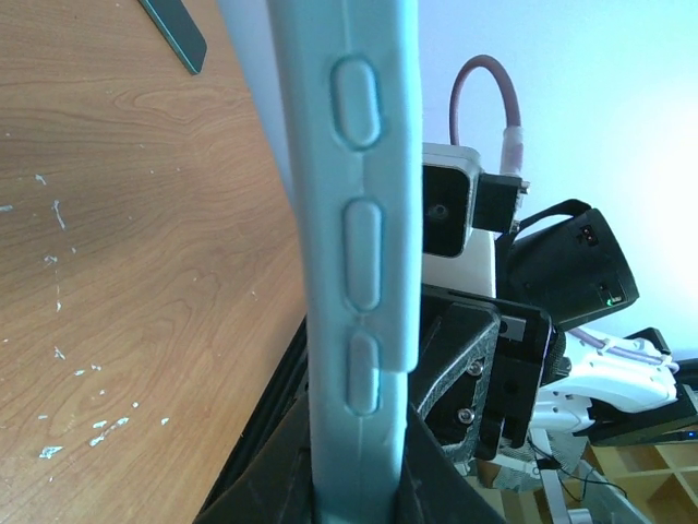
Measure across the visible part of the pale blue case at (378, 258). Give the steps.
Physical size ≈ 1.3 cm
Endpoints: (303, 262), (421, 257)
Size in pixels = √((421 − 303)² + (262 − 257)²) = 118 px
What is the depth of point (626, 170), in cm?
63.8
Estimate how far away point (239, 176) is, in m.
0.54
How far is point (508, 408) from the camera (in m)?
0.19
